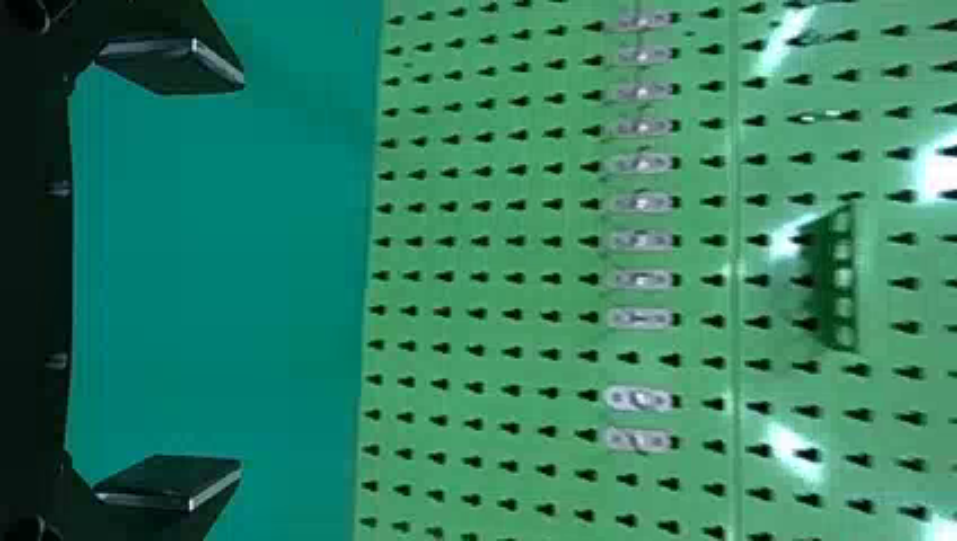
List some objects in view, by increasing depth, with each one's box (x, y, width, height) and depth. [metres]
- silver metal plate: [605, 426, 68, 27]; 0.606 m
- silver metal plate: [605, 385, 70, 28]; 0.609 m
- green perforated board: [357, 0, 600, 541]; 0.609 m
- silver metal plate: [607, 268, 68, 23]; 0.619 m
- silver metal plate: [607, 307, 68, 24]; 0.620 m
- silver metal plate: [609, 192, 64, 22]; 0.624 m
- silver metal plate: [609, 230, 66, 22]; 0.626 m
- silver metal plate: [605, 153, 70, 23]; 0.634 m
- silver metal plate: [605, 117, 70, 23]; 0.641 m
- silver metal plate: [616, 45, 57, 23]; 0.642 m
- silver metal plate: [609, 83, 64, 21]; 0.646 m

